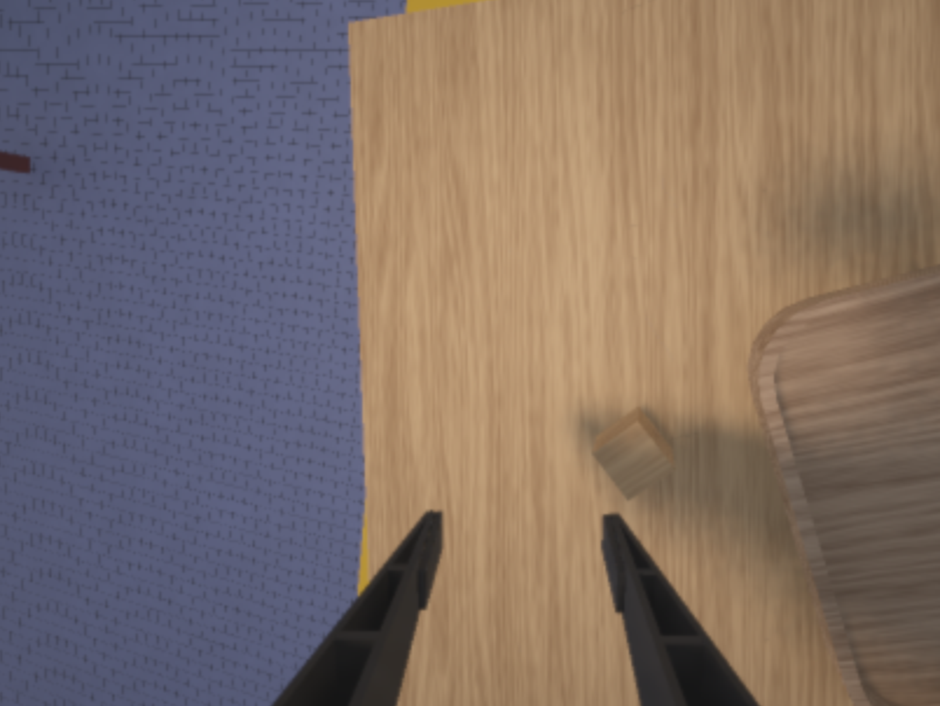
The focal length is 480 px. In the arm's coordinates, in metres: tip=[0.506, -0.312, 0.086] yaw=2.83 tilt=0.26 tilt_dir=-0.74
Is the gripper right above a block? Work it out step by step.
Block: pixel (634, 454)
Spot straight below the gripper: (578, 411)
Gap right in the picture ≈ 0.031 m
Gap up in the picture ≈ -0.010 m
Picture right, in the arm's axes = (cos(yaw), sin(yaw)) = (cos(2.83), sin(2.83)) = (-0.952, 0.307)
Picture up, in the arm's axes = (-sin(yaw), cos(yaw)) = (-0.307, -0.952)
Move = gap right × picture right + gap up × picture up = 0.031 × (-0.952, 0.307) + (-0.010) × (-0.307, -0.952) = (-0.026, 0.019) m
Goal = tip + move = (0.506, -0.312) + (-0.026, 0.019) = (0.480, -0.293) m
Length of the move = √((-0.026)² + 0.019²) = 0.032 m
Lined up (within 0.02 m)? 0.032 ≥ 0.02, so no
